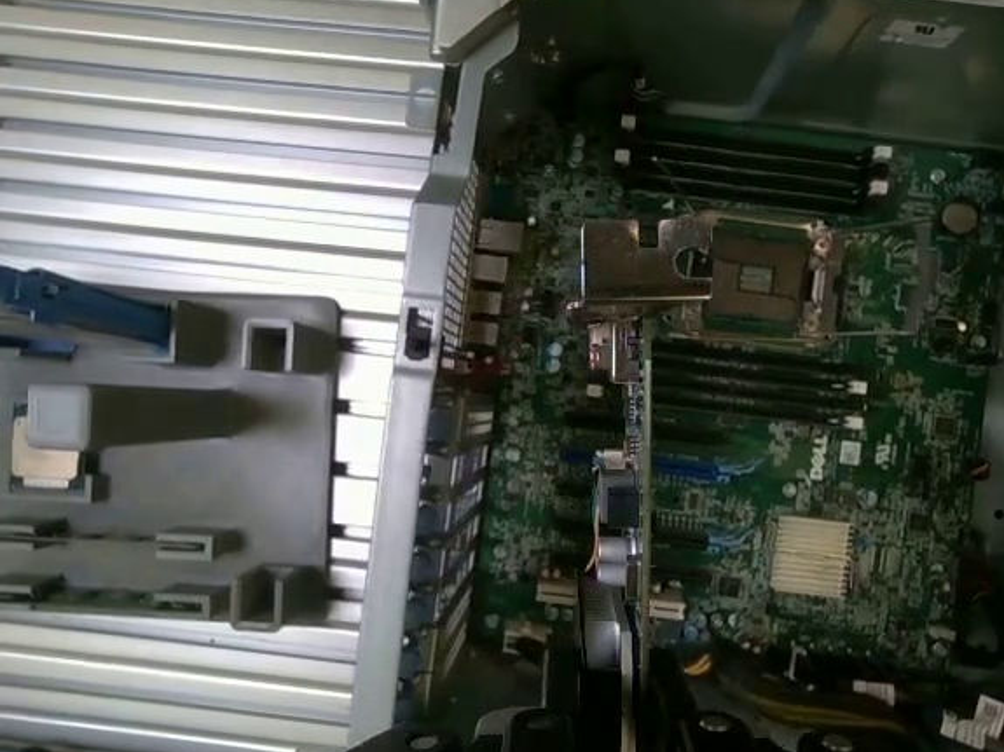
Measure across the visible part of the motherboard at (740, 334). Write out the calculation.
Physical span ≈ 29.4 cm
Endpoints: (725, 639), (750, 139)
Span in the image = √((750 - 725)² + (639 - 139)²) = 501 px
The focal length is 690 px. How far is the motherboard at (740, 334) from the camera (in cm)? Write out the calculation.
Distance from the camera = focal length · physical span / span in the image = 690 · 29.4 / 501 = 40.5 cm
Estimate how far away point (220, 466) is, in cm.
43.0
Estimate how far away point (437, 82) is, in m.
0.28
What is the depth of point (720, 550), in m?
0.40
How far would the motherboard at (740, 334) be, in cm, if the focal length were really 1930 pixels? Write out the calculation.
Distance from the camera = focal length · physical span / span in the image = 1930 · 29.4 / 501 = 113.3 cm
